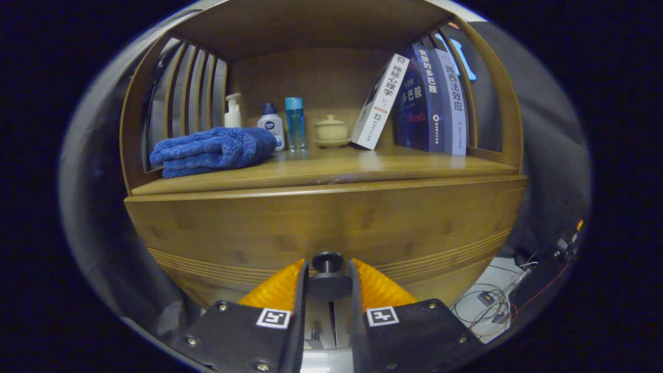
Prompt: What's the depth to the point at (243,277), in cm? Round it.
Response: The camera is 15 cm from the point at (243,277).

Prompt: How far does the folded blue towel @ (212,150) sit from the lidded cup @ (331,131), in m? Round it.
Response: It comes to 0.26 m.

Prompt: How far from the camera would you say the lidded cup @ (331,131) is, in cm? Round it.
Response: Depth: 38 cm.

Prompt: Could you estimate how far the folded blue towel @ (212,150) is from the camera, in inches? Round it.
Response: I'd say 7 in.

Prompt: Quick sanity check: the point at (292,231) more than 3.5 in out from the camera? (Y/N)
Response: Y

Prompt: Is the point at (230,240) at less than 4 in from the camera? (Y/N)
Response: N

